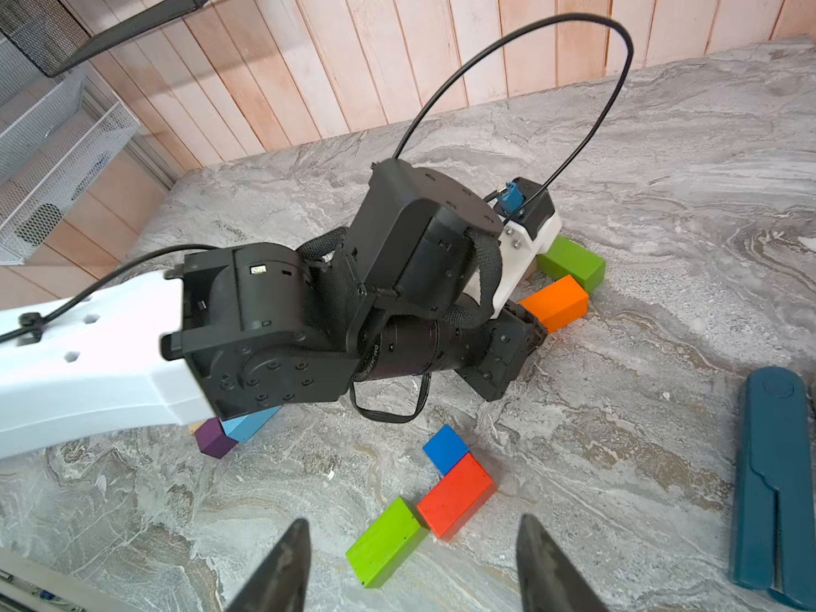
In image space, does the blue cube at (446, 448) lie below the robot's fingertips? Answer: no
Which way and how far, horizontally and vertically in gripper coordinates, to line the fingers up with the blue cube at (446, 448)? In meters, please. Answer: right by 0.024 metres, then down by 0.139 metres
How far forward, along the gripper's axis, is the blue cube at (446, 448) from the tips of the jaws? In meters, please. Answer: about 0.177 metres
